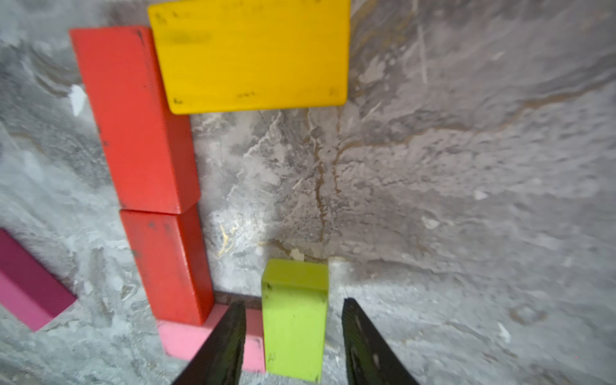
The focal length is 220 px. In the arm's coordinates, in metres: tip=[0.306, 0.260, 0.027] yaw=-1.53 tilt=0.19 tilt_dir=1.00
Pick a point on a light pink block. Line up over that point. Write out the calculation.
Light pink block: at (183, 338)
Spot straight below the gripper: (298, 310)
Offset right in the picture ≈ -0.062 m
Offset up in the picture ≈ -0.030 m
Picture right, in the arm's axes = (cos(yaw), sin(yaw)) = (cos(-1.53), sin(-1.53)) = (0.041, -0.999)
Picture up, in the arm's axes = (-sin(yaw), cos(yaw)) = (0.999, 0.041)
Move = offset right × picture right + offset up × picture up = -0.062 × (0.041, -0.999) + (-0.030) × (0.999, 0.041) = (-0.033, 0.061) m
Target = tip + move = (0.306, 0.260) + (-0.033, 0.061) = (0.273, 0.321) m
Length of the move = √((-0.033)² + 0.061²) = 0.069 m
Lined up before the move (within 0.02 m)? 0.069 ≥ 0.02, so no
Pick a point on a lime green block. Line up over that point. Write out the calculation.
Lime green block: at (294, 282)
Spot straight below the gripper: (298, 310)
Offset right in the picture ≈ -0.002 m
Offset up in the picture ≈ 0.013 m
Picture right, in the arm's axes = (cos(yaw), sin(yaw)) = (cos(-1.53), sin(-1.53)) = (0.041, -0.999)
Picture up, in the arm's axes = (-sin(yaw), cos(yaw)) = (0.999, 0.041)
Move = offset right × picture right + offset up × picture up = -0.002 × (0.041, -0.999) + 0.013 × (0.999, 0.041) = (0.013, 0.003) m
Target = tip + move = (0.306, 0.260) + (0.013, 0.003) = (0.319, 0.263) m
Length of the move = √(0.013² + 0.003²) = 0.013 m
Lined up before the move (within 0.02 m)? 0.013 < 0.02, so yes
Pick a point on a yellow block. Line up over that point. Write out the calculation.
Yellow block: at (247, 54)
Spot straight below the gripper: (298, 310)
Offset right in the picture ≈ -0.015 m
Offset up in the picture ≈ 0.094 m
Picture right, in the arm's axes = (cos(yaw), sin(yaw)) = (cos(-1.53), sin(-1.53)) = (0.041, -0.999)
Picture up, in the arm's axes = (-sin(yaw), cos(yaw)) = (0.999, 0.041)
Move = offset right × picture right + offset up × picture up = -0.015 × (0.041, -0.999) + 0.094 × (0.999, 0.041) = (0.093, 0.019) m
Target = tip + move = (0.306, 0.260) + (0.093, 0.019) = (0.399, 0.279) m
Length of the move = √(0.093² + 0.019²) = 0.095 m
Lined up before the move (within 0.02 m)? 0.095 ≥ 0.02, so no
